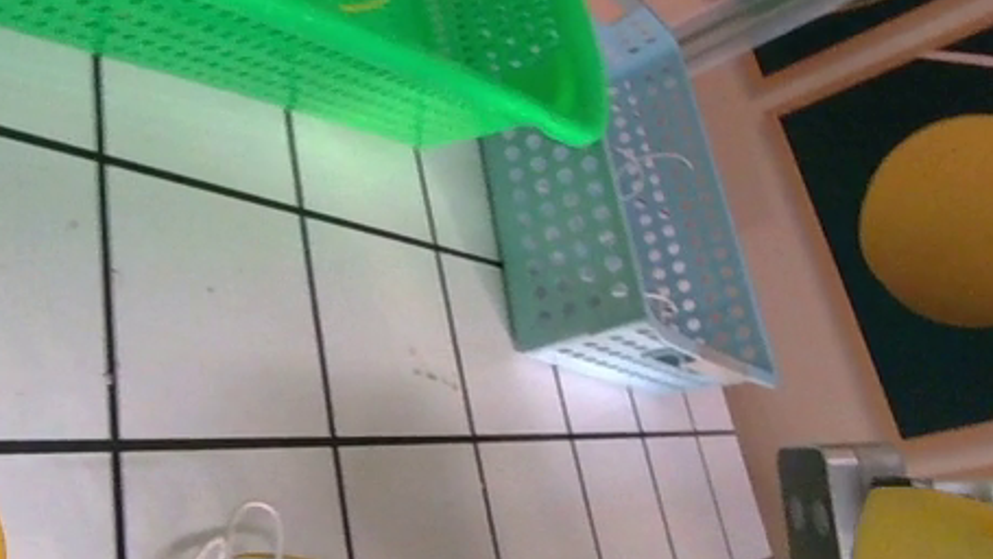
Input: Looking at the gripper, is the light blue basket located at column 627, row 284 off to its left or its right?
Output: right
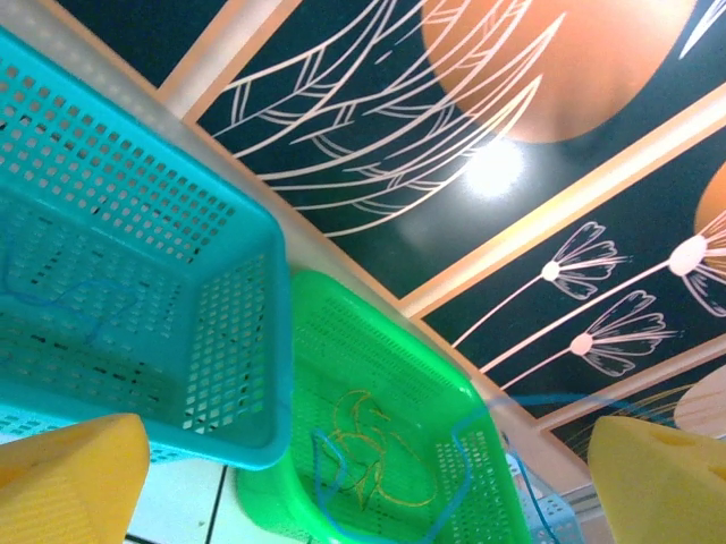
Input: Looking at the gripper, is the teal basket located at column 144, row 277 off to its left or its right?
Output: left
